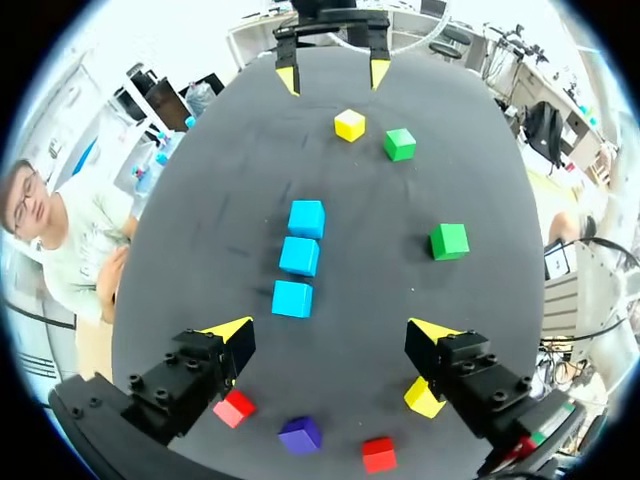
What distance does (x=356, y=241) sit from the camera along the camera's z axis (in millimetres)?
222

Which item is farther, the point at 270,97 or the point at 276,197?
the point at 270,97

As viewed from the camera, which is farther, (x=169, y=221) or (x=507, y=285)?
(x=169, y=221)

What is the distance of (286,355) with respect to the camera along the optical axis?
19.0cm

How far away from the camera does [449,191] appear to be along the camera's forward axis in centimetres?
23.1

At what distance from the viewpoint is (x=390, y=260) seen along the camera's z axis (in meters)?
0.21

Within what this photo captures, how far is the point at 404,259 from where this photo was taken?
0.21 m

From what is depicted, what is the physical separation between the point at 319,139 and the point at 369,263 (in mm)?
190

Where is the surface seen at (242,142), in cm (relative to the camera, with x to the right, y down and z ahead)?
(-14.3, -16.8, 29.6)

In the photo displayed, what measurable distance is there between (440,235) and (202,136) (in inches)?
17.29

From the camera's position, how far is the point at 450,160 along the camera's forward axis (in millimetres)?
246

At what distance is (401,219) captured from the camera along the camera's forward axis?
225 millimetres

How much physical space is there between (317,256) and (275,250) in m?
0.05

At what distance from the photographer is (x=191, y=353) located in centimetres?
6.1

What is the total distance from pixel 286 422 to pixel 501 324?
0.870 ft

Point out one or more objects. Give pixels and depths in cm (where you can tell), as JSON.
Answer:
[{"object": "tabletop", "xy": [200, 229], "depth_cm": 24.9}, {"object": "purple cube", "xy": [301, 433]}]

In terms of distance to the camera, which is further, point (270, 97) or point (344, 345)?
point (270, 97)

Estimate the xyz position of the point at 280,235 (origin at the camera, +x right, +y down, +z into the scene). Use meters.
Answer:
(-0.055, -0.010, 0.233)
